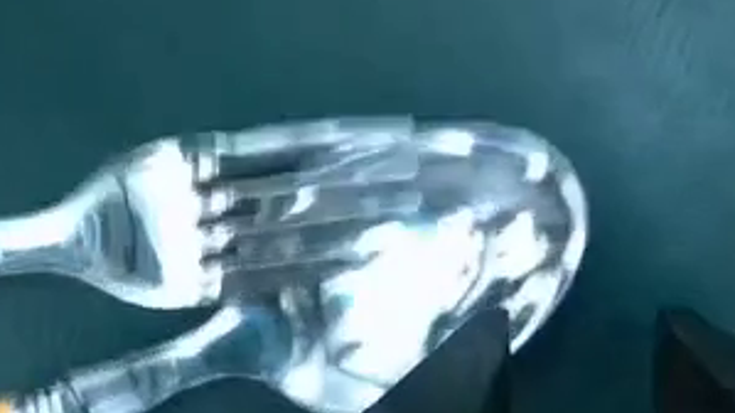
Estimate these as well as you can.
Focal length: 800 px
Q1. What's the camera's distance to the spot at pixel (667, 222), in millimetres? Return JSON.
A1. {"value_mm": 130}

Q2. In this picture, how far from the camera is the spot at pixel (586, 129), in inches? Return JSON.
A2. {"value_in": 5.3}

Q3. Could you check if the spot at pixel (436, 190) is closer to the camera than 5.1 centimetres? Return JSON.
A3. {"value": false}

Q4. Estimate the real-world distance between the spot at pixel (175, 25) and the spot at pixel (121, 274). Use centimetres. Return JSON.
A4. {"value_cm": 4.5}

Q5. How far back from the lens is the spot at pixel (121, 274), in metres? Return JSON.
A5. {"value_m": 0.142}

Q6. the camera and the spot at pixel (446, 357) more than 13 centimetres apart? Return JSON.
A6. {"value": false}

